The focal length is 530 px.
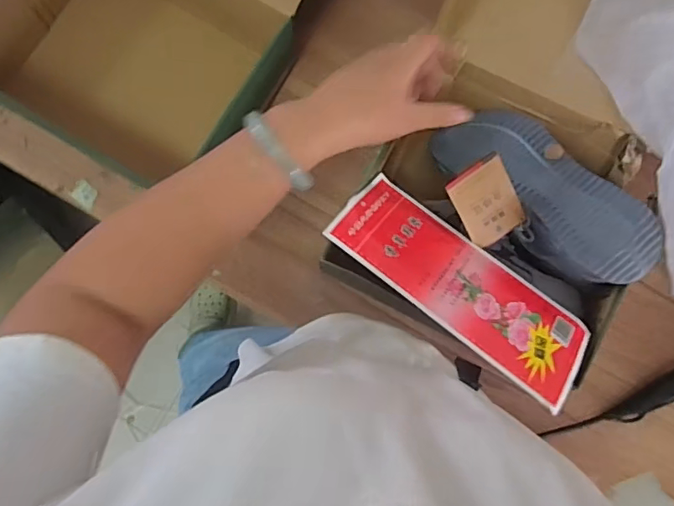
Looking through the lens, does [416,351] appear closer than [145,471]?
No

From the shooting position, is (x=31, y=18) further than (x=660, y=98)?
Yes

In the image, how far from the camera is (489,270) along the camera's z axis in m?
0.588

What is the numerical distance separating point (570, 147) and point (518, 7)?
0.185 meters

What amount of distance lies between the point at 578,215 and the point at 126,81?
0.632 m

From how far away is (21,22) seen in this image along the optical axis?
67.7cm

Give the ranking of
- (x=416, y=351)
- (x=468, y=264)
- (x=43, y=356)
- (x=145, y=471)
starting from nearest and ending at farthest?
(x=145, y=471)
(x=43, y=356)
(x=416, y=351)
(x=468, y=264)

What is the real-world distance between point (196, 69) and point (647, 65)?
0.580 meters

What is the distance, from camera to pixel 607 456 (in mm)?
697

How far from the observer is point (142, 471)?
0.234 meters

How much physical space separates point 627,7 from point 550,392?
1.195 feet

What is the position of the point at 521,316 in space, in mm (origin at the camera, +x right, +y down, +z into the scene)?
(198, 68, 565)

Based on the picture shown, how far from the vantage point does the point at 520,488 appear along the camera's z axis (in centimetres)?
24.3

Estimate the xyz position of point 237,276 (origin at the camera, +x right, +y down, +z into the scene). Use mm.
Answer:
(-130, 31, 686)

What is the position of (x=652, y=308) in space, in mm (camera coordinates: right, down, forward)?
(423, 75, 705)

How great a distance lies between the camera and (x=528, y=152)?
62.4cm

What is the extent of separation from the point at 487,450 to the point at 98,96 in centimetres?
72.6

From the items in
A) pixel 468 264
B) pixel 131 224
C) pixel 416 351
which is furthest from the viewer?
pixel 468 264

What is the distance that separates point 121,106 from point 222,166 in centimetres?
48.6

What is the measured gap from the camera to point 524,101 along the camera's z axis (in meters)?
0.674

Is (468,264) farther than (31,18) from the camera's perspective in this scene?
No

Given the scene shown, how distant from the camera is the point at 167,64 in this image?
2.493 feet

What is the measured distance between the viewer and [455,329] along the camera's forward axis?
53.6 cm
